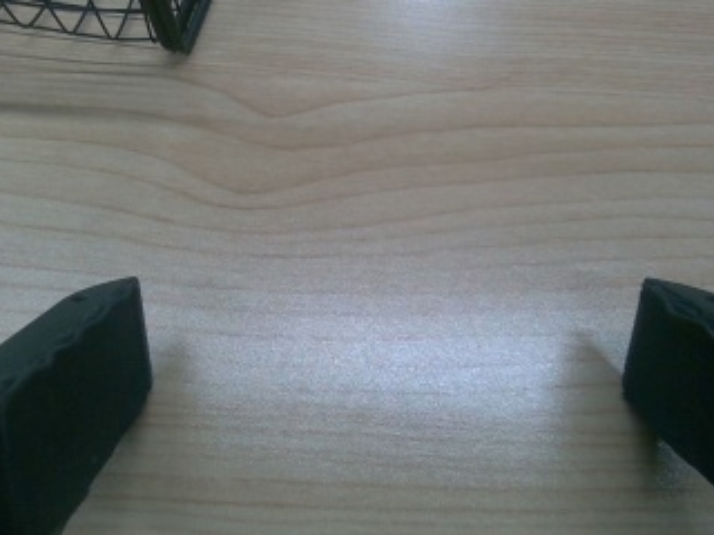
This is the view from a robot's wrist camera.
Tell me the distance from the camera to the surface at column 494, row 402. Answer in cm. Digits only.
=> 9.8
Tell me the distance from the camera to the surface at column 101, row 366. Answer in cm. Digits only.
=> 7.0
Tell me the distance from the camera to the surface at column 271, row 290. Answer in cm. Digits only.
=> 10.7
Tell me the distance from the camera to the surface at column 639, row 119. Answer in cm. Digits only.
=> 13.1
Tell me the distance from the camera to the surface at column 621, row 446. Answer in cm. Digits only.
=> 9.5
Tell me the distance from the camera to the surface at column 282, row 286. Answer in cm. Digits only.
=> 10.8
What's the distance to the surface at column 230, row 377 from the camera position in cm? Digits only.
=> 9.9
